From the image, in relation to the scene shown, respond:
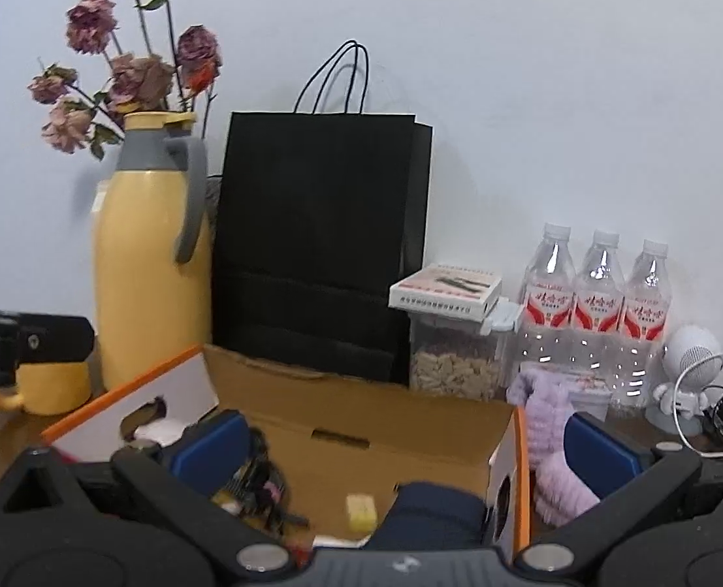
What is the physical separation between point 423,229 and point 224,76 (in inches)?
15.61

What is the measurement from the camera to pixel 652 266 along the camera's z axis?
50.9 cm

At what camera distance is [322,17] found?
0.61 meters

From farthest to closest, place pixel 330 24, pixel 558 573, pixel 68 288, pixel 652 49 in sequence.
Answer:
pixel 68 288, pixel 330 24, pixel 652 49, pixel 558 573

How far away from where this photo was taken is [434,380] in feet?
1.72

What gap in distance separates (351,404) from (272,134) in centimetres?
33.2

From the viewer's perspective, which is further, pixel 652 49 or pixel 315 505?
pixel 652 49

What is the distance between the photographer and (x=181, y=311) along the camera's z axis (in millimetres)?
492

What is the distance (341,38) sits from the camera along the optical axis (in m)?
0.61

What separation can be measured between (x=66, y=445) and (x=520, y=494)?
32.3 centimetres

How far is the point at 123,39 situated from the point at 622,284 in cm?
90.5

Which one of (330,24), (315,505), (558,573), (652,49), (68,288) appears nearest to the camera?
(558,573)

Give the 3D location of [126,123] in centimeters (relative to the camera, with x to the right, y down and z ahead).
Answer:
(-26.0, -18.3, 46.3)

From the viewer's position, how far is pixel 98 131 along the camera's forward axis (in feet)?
1.87

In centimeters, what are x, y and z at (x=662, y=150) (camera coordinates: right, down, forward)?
(36.8, -18.1, 49.9)

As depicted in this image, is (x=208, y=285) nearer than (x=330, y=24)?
Yes

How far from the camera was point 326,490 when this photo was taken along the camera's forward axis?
388mm

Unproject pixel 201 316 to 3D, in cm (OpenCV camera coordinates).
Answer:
(-17.8, 2.5, 51.9)

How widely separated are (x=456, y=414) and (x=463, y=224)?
272mm

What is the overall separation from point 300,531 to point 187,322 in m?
0.26

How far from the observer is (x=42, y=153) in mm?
851

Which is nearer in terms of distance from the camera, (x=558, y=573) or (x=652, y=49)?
(x=558, y=573)

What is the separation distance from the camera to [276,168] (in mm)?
567
